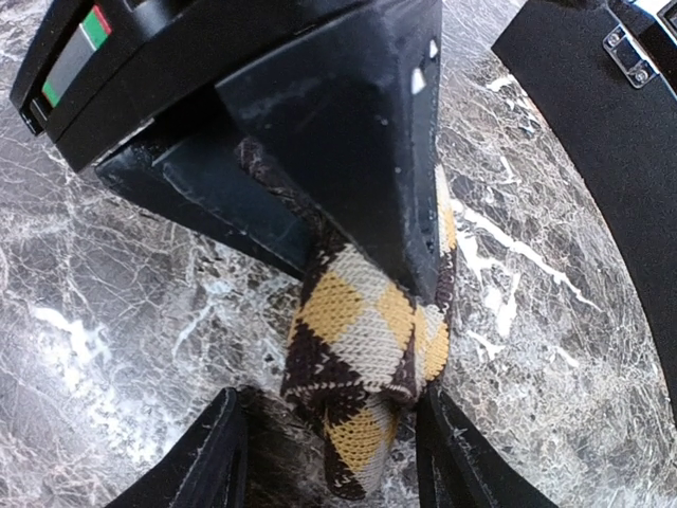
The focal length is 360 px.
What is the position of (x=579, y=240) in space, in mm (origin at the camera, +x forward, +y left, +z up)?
(155, -128, 6)

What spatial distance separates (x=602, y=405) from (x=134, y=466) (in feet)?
0.631

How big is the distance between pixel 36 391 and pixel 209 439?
0.205 ft

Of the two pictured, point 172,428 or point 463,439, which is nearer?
point 463,439

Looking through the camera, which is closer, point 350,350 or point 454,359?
point 350,350

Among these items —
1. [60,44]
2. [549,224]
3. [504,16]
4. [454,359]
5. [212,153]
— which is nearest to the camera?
[60,44]

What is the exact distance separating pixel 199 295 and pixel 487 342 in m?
0.101

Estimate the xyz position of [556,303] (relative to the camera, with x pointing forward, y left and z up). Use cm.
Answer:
(13.7, -10.1, -2.2)

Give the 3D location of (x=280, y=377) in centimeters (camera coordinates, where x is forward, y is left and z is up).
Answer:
(10.1, 1.4, -3.6)

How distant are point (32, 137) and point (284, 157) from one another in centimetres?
12.7

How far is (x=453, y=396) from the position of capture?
11.2 cm

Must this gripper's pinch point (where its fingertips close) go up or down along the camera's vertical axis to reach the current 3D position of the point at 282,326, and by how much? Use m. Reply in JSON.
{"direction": "up", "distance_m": 0.030}

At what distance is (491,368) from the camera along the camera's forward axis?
11.9cm

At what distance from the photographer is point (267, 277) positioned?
11.0 centimetres

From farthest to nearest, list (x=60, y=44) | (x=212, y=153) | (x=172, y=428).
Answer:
1. (x=172, y=428)
2. (x=212, y=153)
3. (x=60, y=44)

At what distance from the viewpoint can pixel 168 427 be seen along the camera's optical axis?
0.088 m

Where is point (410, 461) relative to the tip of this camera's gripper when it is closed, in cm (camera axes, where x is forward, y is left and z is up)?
(0.8, -2.6, -1.5)

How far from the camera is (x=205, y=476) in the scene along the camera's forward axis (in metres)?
0.061

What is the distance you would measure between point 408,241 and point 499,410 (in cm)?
9.4

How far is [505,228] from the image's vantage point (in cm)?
14.2

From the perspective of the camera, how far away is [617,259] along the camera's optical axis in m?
0.161

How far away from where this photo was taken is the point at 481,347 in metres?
0.121

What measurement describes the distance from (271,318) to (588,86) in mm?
195

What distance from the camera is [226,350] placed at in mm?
100

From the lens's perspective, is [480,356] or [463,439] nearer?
[463,439]

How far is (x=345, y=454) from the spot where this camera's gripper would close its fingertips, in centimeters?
1.6

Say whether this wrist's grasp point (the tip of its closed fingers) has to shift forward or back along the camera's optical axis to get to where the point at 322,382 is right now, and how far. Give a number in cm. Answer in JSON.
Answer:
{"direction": "back", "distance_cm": 2.6}
